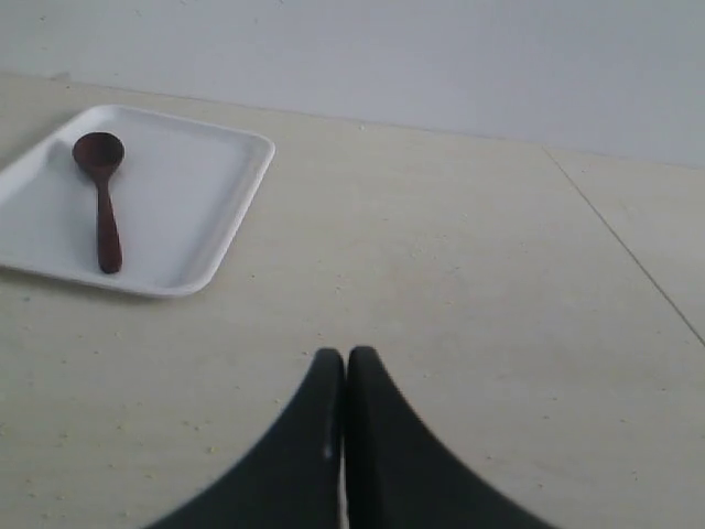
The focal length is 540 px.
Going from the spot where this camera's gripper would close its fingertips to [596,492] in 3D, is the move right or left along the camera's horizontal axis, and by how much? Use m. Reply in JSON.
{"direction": "right", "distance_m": 0.141}

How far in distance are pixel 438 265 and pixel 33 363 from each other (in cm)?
30.5

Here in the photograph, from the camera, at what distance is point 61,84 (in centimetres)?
62.5

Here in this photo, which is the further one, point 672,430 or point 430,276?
point 430,276

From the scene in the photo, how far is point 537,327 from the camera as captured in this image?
1.388 ft

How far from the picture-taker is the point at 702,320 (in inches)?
18.52

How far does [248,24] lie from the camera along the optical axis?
0.606m

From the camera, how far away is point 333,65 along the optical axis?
0.642 m

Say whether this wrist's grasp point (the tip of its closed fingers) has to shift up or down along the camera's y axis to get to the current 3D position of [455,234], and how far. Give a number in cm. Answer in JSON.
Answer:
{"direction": "up", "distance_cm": 4.1}

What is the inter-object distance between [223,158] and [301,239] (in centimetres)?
14.8

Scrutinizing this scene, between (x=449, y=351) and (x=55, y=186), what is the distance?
1.141ft

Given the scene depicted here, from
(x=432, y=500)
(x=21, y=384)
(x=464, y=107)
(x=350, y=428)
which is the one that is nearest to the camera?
(x=432, y=500)

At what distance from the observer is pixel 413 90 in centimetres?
66.8

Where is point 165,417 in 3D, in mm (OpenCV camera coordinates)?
(-103, 96, 304)

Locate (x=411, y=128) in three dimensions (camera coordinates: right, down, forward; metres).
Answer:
(0.079, -0.149, 0.701)

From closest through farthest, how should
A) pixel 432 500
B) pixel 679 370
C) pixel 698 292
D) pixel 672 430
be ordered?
pixel 432 500 < pixel 672 430 < pixel 679 370 < pixel 698 292

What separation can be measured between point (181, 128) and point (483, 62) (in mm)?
356

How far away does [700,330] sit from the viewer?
0.458m

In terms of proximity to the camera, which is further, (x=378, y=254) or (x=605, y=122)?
(x=605, y=122)

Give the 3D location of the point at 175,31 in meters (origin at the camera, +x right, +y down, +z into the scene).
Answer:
(-0.193, -0.235, 0.607)

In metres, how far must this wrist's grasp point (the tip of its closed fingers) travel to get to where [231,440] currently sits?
0.205

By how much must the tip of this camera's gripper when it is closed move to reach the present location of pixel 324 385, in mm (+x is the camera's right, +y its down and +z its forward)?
(-4, -7, -23)

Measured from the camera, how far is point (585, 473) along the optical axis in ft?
1.058

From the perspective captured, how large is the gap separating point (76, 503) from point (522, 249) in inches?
15.88

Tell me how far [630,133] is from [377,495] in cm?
77.2

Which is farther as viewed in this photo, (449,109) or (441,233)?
(449,109)

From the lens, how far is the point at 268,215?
0.482 m
